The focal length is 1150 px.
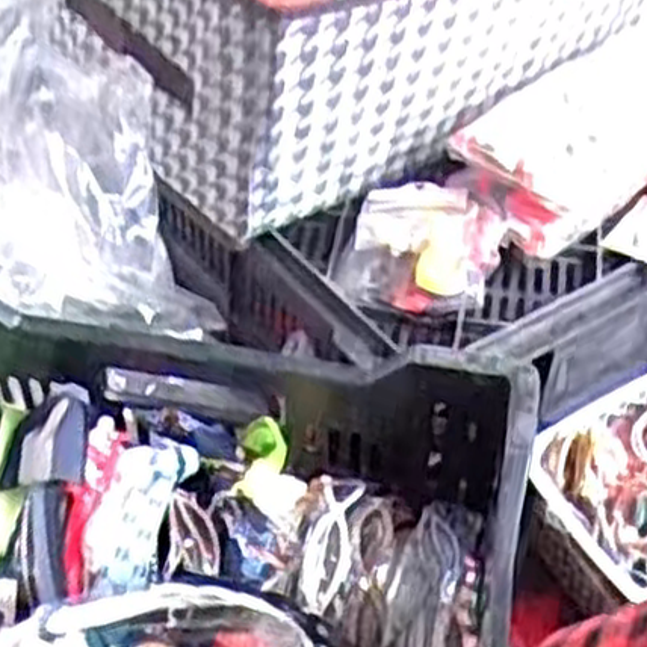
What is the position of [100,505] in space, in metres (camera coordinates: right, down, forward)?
(-0.122, 0.100, 0.639)

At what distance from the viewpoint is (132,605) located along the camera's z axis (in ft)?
1.949

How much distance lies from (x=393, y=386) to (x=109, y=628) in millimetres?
203

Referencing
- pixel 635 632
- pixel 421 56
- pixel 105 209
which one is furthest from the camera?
pixel 105 209

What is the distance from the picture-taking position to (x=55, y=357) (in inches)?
27.59

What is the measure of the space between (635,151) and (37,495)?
0.487m

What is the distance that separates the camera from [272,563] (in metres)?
0.615

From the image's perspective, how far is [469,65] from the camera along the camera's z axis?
0.780 metres

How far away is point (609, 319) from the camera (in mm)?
756

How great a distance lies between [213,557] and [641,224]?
40.0 cm

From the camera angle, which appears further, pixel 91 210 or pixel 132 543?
pixel 91 210

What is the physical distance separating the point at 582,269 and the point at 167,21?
32.5 centimetres

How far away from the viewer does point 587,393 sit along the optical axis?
0.828 metres

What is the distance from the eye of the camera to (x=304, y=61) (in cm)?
69.9

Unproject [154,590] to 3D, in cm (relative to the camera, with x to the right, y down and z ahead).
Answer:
(-8.6, 13.8, 59.6)

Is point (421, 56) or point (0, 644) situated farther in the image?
point (421, 56)

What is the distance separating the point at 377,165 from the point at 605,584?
1.064 ft

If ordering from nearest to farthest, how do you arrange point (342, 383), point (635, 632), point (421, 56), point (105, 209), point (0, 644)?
1. point (635, 632)
2. point (0, 644)
3. point (342, 383)
4. point (421, 56)
5. point (105, 209)

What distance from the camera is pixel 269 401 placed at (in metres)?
0.698

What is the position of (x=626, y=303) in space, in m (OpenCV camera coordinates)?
(0.206, -0.014, 0.766)

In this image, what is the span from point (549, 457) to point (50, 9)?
1.582ft

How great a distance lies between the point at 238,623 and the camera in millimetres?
580

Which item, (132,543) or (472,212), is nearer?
(132,543)
